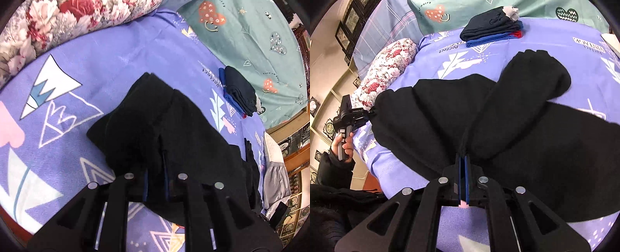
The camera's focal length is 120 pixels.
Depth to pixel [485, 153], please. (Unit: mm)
About 143 mm.
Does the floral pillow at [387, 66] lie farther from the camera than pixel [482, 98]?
Yep.
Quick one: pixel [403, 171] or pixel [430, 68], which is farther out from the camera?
Pixel [430, 68].
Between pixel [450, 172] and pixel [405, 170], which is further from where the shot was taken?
Pixel [405, 170].
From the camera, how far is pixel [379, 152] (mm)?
About 227 mm.
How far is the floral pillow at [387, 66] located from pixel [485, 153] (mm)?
About 747 mm.
